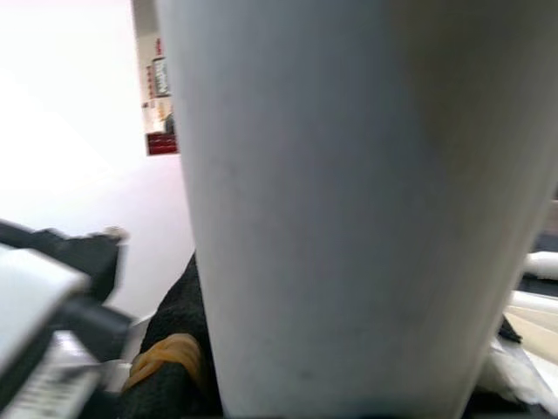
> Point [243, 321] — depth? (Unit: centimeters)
6.3
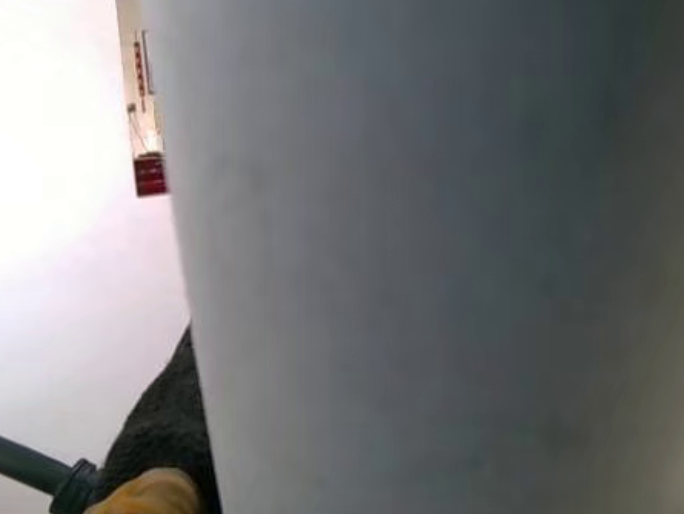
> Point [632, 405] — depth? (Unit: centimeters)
5.8
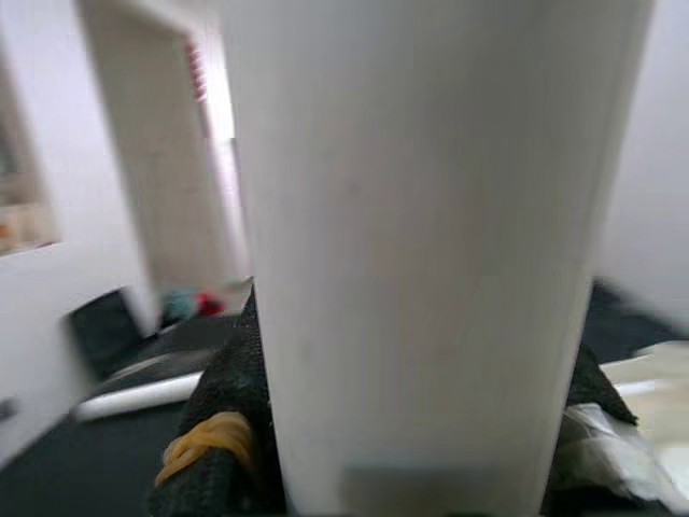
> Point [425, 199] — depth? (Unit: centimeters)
4.9
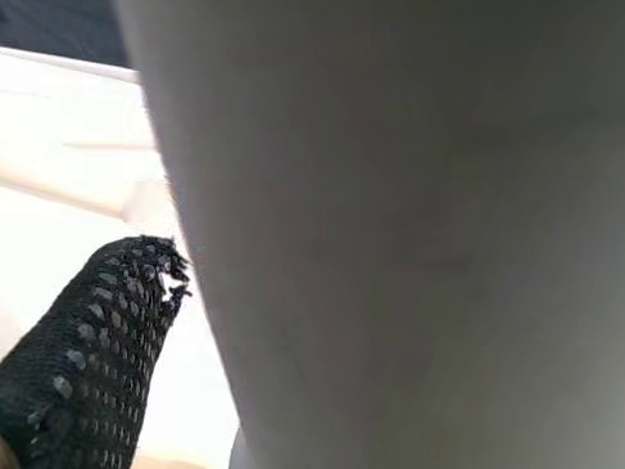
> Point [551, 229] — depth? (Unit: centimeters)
5.0
